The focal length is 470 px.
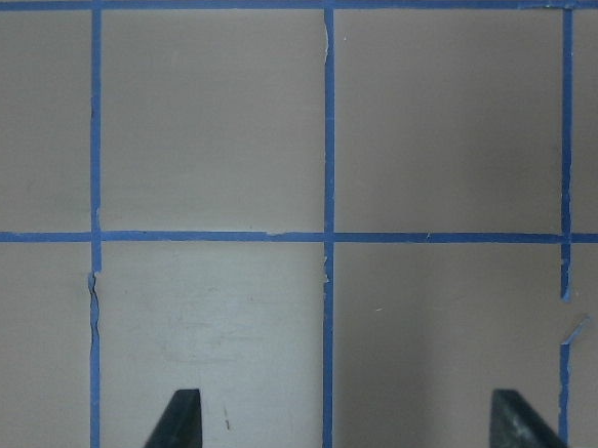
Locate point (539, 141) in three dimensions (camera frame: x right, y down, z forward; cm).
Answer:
(24.6, -8.4, 48.3)

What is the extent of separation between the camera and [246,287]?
49.2 cm

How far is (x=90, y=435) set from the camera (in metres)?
0.498

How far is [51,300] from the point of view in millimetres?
499

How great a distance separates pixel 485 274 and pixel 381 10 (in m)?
0.292

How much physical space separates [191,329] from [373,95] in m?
0.307

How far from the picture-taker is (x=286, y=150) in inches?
19.36

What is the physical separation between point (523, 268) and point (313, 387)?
0.249 metres

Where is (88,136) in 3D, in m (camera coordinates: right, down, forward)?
(-0.219, -0.091, 0.499)

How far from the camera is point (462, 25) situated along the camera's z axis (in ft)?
1.594

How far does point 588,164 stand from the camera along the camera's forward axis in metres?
0.481

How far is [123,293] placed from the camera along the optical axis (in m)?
0.497

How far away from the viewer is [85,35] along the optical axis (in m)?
0.499

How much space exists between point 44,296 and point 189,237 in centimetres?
16.4

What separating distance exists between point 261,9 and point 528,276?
390mm

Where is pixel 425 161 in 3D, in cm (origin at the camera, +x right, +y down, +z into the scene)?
(13.0, -6.4, 48.7)

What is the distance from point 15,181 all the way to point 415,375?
0.463 metres

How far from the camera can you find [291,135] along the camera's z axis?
1.613 feet
